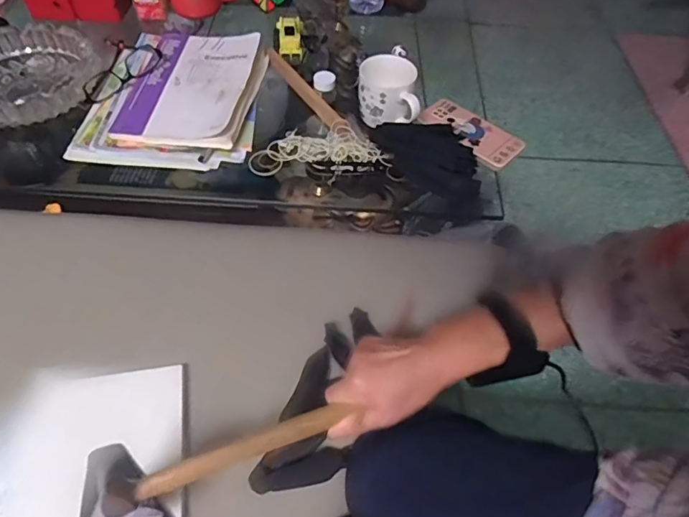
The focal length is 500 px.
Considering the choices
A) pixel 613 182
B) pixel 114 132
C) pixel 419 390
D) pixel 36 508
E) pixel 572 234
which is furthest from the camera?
pixel 613 182

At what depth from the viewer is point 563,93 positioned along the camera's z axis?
5.529ft

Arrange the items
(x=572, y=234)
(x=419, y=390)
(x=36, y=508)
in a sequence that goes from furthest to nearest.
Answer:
(x=572, y=234) > (x=36, y=508) > (x=419, y=390)

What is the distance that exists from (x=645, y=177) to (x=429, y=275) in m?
1.09

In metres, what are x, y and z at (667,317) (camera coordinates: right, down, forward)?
(0.238, 0.043, 0.368)

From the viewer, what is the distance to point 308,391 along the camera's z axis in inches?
21.88

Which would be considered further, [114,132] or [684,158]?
[684,158]

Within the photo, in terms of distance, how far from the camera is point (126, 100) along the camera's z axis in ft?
2.50

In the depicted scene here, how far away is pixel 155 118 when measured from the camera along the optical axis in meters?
0.72

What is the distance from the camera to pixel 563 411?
0.94 meters

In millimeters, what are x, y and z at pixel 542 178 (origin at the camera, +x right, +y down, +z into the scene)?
(547, -221, 1383)

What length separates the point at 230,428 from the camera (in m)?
0.54

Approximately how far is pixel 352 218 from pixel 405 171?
6.97 inches

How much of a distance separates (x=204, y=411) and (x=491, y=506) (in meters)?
0.31

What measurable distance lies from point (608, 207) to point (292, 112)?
0.85 metres

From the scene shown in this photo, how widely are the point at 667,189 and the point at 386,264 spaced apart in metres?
1.08

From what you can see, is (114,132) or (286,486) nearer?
(286,486)

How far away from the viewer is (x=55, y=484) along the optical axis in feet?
1.64

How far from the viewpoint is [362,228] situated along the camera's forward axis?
2.811 ft

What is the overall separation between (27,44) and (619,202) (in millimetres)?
1350

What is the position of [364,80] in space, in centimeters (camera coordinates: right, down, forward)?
(2.9, -25.7, 72.6)

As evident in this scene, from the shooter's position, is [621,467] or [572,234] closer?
[621,467]

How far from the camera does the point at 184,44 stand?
84.7cm
